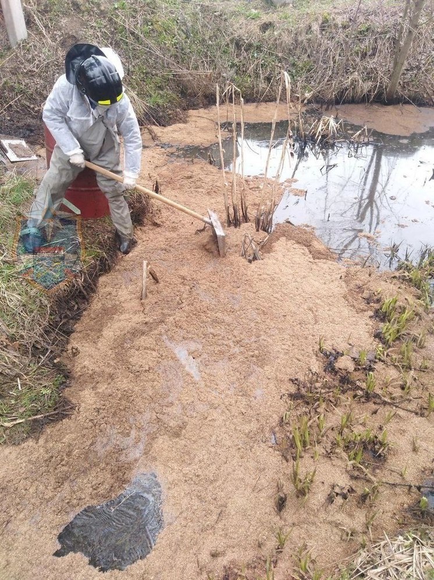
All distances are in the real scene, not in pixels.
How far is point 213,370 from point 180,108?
210 inches

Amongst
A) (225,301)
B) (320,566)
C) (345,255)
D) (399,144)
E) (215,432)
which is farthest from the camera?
(399,144)

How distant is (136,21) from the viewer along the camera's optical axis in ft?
22.3

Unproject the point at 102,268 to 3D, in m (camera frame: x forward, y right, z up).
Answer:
(3.57, -1.01, 0.19)

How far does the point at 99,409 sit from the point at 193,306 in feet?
3.67

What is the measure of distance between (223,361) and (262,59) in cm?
634

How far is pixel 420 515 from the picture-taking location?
217 cm

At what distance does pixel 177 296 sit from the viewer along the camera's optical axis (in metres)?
3.43

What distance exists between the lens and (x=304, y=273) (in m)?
3.72

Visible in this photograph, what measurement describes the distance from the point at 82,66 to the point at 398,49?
239 inches

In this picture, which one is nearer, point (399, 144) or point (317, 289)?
point (317, 289)

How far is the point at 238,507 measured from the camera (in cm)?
222

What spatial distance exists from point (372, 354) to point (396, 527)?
4.04 feet

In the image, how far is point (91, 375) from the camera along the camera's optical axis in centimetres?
283

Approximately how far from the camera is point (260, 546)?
2.07 m

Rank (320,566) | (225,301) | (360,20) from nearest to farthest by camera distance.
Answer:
1. (320,566)
2. (225,301)
3. (360,20)

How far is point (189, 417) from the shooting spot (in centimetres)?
264

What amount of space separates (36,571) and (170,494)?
0.72 meters

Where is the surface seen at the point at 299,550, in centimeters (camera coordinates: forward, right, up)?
(199, 41, -128)

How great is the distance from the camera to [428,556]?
1.88 meters

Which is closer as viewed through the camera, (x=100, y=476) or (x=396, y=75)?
(x=100, y=476)

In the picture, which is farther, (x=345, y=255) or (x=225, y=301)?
(x=345, y=255)

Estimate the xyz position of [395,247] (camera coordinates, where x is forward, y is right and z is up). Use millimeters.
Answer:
(4098, 1812, 433)
